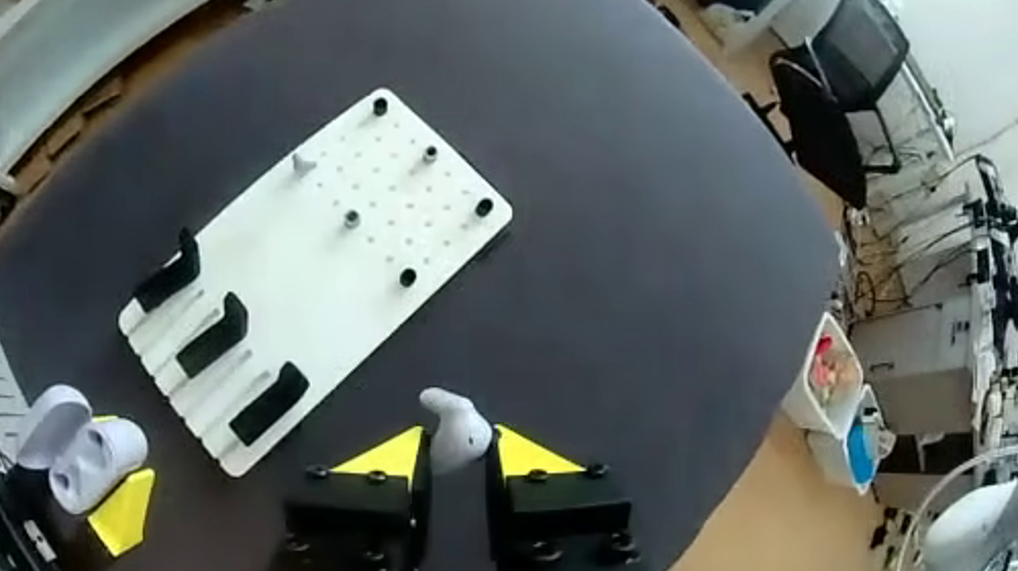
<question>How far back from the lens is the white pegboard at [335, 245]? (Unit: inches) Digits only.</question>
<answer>12.1</answer>
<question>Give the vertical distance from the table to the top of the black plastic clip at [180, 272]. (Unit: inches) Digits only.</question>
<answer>1.6</answer>
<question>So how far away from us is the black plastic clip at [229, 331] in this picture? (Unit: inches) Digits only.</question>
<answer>10.2</answer>
